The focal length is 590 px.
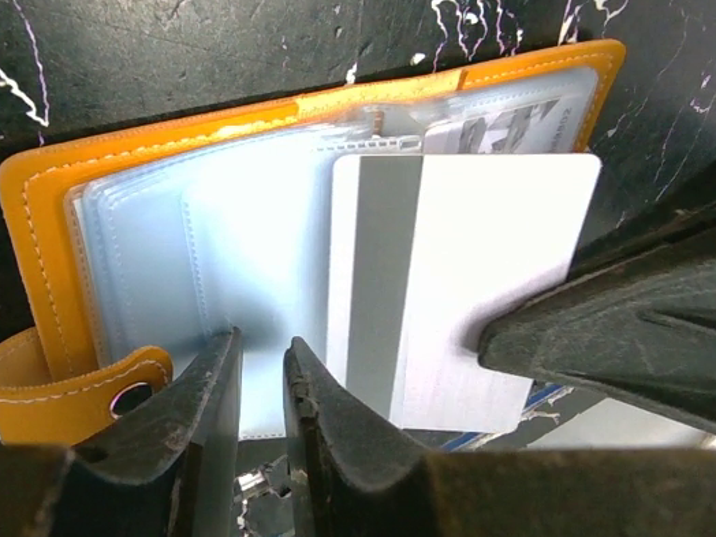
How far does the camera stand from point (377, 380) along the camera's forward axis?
160mm

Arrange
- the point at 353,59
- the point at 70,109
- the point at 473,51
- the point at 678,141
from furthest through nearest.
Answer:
1. the point at 678,141
2. the point at 473,51
3. the point at 353,59
4. the point at 70,109

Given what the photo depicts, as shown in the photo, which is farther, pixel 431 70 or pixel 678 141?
pixel 678 141

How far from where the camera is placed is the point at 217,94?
0.11 metres

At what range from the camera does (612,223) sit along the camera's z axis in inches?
9.78

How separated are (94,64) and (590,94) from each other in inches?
5.10

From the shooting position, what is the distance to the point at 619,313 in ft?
0.46

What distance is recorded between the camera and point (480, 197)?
0.433ft

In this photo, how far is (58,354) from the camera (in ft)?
0.37

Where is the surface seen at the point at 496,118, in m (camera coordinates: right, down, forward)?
(0.033, -0.036, 0.148)

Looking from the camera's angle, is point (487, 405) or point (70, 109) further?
point (487, 405)

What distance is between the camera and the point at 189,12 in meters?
0.10

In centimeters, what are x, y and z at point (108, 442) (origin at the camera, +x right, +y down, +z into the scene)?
(-3.3, 2.3, 7.4)

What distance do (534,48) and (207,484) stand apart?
13.0cm

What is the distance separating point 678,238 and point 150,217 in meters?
0.11

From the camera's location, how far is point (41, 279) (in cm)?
10.2

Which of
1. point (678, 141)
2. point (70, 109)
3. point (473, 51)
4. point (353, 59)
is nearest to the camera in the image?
point (70, 109)

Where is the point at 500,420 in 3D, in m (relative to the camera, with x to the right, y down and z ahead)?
(0.038, 0.041, 0.166)

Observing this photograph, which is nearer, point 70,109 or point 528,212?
point 70,109

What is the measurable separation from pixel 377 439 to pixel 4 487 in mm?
58

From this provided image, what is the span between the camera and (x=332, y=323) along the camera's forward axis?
150 mm

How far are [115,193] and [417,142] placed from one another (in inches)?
2.65

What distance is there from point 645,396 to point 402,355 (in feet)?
0.19
